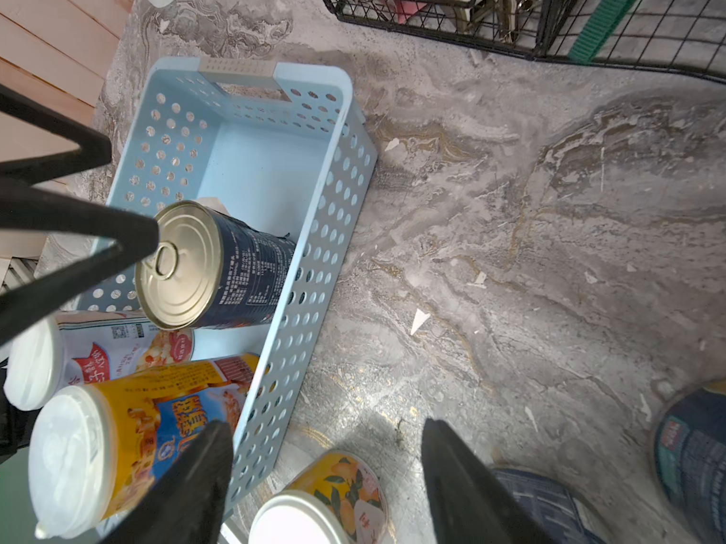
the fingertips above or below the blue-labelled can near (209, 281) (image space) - Below.
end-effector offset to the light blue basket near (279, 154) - Left: 0.05 meters / up: 0.03 meters / forward: 0.26 meters.
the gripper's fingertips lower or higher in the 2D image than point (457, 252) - Lower.
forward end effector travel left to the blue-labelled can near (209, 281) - 0.09 meters.
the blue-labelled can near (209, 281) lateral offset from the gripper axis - Left: 0.07 meters.
